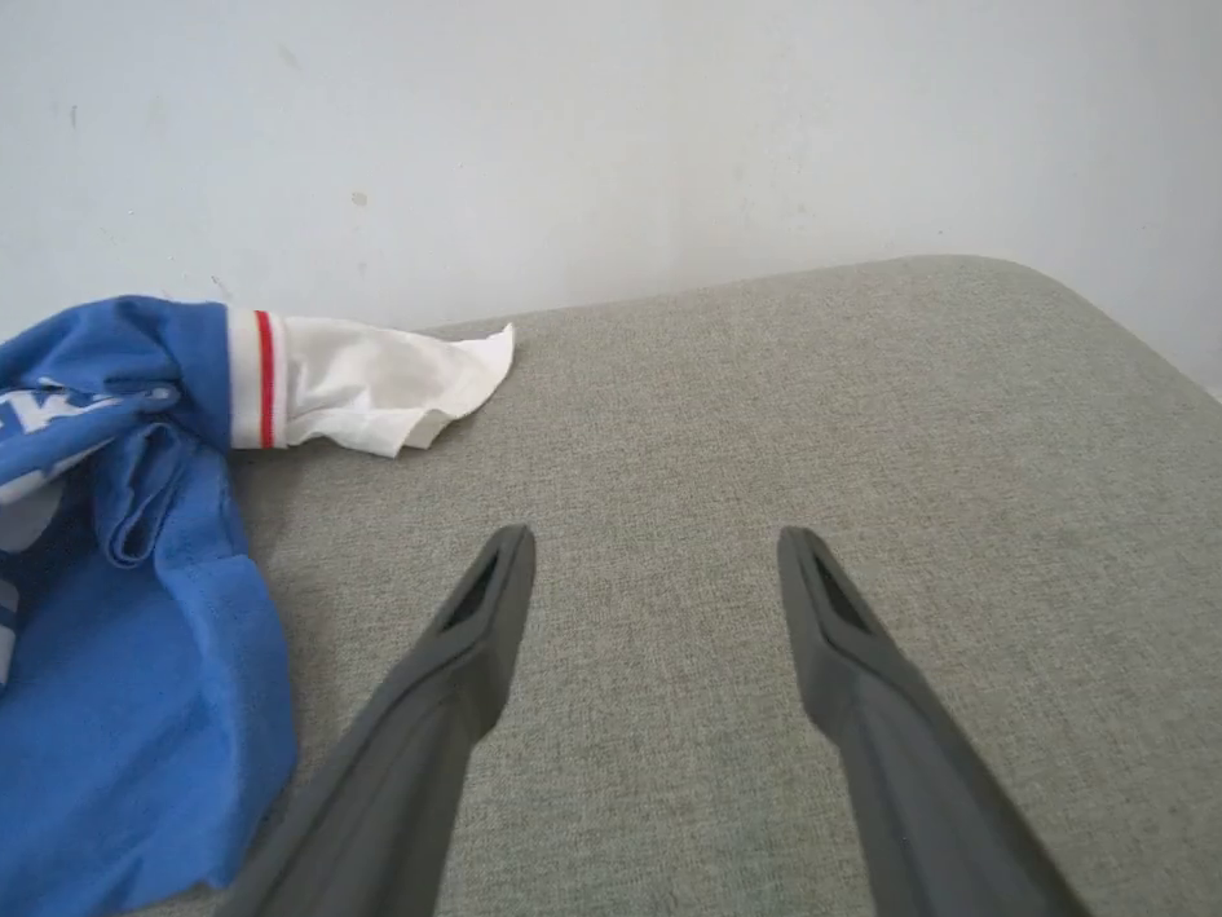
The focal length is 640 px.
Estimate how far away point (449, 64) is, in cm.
38.5
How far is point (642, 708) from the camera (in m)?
0.18
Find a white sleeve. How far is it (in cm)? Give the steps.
Position in the image: (366, 386)
Endpoints: (364, 450), (370, 326)
Span in pixels = sqrt((370 - 364)^2 + (450 - 326)^2) = 124 px
Actual span: about 5.6 cm
Depth = focal length * actual span / span in pixels = 640 * 5.6 / 124 = 28.9 cm
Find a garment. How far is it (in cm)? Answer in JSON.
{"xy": [67, 728], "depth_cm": 18.6}
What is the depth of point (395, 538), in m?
0.24
